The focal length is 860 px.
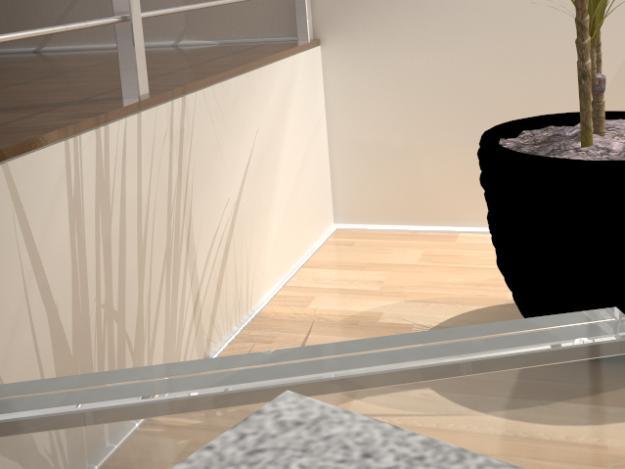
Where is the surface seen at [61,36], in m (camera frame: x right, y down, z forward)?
(-0.64, -0.50, 2.15)

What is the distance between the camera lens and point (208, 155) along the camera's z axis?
142 centimetres

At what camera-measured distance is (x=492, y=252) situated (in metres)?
1.83

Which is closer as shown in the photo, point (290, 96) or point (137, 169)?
point (137, 169)

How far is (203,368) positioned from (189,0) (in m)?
1.63

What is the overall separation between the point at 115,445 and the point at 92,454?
12 millimetres

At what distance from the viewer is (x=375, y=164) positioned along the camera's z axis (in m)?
1.98

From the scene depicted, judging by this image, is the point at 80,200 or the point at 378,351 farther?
the point at 80,200

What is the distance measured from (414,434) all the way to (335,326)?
1296 mm

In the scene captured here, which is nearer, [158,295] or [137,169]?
[137,169]

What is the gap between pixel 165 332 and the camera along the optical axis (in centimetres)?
132

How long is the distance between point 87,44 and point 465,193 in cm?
101

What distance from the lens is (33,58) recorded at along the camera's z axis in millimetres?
2001

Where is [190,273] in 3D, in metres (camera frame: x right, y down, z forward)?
(-0.19, 0.06, 1.38)

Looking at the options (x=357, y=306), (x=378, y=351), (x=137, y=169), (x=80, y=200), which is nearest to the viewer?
(x=378, y=351)

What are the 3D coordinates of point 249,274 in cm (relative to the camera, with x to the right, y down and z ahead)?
(-11, 7, 160)

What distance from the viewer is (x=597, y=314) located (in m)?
0.55

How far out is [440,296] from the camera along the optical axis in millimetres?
1630

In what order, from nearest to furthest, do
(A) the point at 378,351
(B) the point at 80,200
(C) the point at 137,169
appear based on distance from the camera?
(A) the point at 378,351, (B) the point at 80,200, (C) the point at 137,169

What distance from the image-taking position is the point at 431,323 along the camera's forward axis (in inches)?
59.9

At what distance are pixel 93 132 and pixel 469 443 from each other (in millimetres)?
797

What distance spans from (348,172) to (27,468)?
1.61 m

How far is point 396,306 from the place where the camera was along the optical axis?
160 centimetres
